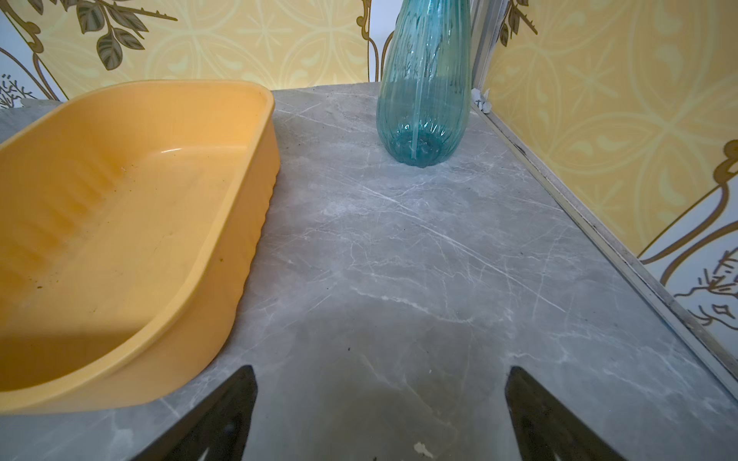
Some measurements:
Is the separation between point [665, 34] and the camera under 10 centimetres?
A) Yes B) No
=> B
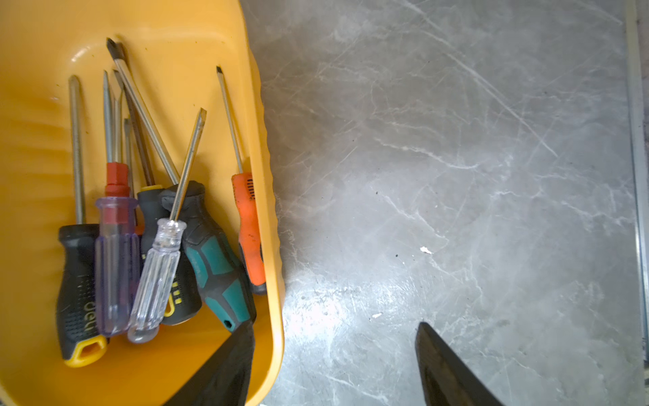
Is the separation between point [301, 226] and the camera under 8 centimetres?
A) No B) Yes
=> A
